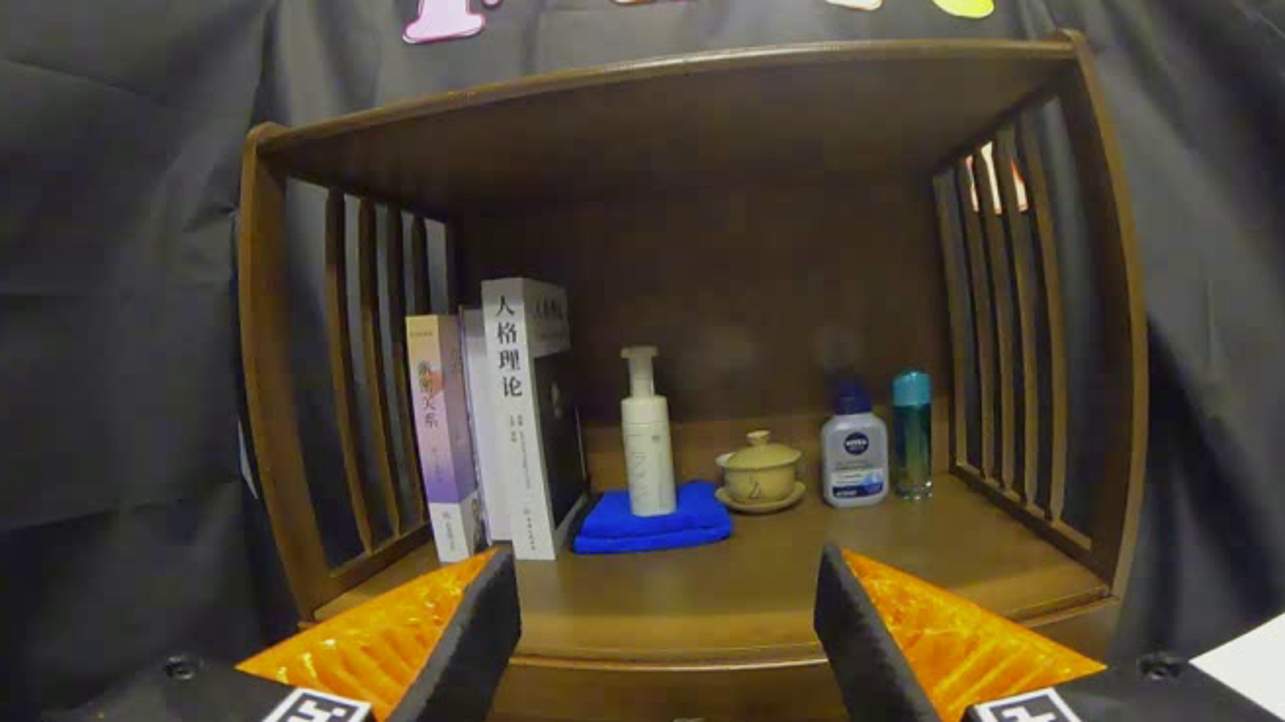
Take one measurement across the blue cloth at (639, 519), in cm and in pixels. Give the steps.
Actual size ≈ 12.9 cm
Opposite edges: (579, 526), (727, 509)
Apparent size = sqrt((727 - 579)^2 + (526 - 509)^2) = 149 px
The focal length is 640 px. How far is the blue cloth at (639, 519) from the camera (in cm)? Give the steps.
Distance = focal length * actual size / apparent size = 640 * 12.9 / 149 = 55.4 cm
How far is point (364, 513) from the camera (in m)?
0.445
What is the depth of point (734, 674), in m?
0.307
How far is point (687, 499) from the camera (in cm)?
58.4
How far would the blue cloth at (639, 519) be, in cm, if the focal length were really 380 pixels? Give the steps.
Distance = focal length * actual size / apparent size = 380 * 12.9 / 149 = 32.9 cm
